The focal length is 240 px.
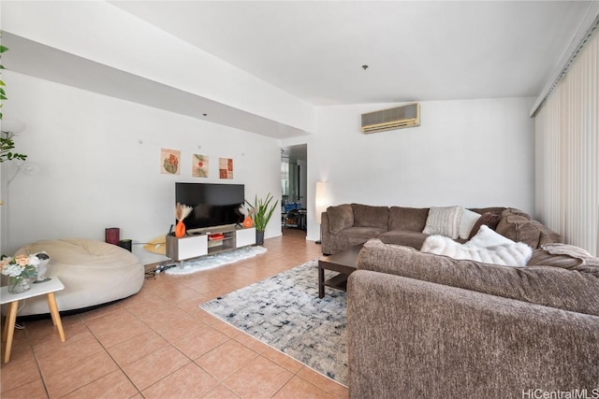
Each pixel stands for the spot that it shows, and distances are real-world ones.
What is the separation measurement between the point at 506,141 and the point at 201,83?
455 cm

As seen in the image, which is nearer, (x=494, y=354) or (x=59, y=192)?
(x=494, y=354)

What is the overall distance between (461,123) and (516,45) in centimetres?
174

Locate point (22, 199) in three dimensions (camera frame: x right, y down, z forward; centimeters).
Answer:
(-309, 0, 264)

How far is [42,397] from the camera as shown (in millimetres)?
1322

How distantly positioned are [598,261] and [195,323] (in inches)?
97.7

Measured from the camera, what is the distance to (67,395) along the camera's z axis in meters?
1.33

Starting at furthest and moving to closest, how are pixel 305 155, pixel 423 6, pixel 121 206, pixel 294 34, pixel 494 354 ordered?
1. pixel 305 155
2. pixel 121 206
3. pixel 294 34
4. pixel 423 6
5. pixel 494 354

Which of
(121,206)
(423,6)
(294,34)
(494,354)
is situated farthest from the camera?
(121,206)

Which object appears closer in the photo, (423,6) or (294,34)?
(423,6)

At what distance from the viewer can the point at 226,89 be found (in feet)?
11.2

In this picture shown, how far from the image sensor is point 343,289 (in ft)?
7.68

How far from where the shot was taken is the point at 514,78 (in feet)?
9.78

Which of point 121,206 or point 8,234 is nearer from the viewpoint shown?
point 8,234

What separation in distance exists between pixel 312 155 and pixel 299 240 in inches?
78.2

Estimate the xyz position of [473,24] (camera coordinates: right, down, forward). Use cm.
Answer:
(155, -156, 212)

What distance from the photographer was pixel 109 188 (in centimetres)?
327

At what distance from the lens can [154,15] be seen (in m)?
2.46

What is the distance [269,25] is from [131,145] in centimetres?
256

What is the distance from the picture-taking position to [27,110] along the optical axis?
8.75 ft

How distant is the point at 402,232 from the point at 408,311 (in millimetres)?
3106

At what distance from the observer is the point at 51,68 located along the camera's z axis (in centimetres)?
247

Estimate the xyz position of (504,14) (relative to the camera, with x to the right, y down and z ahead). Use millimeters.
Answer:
(1689, -1523, 1947)
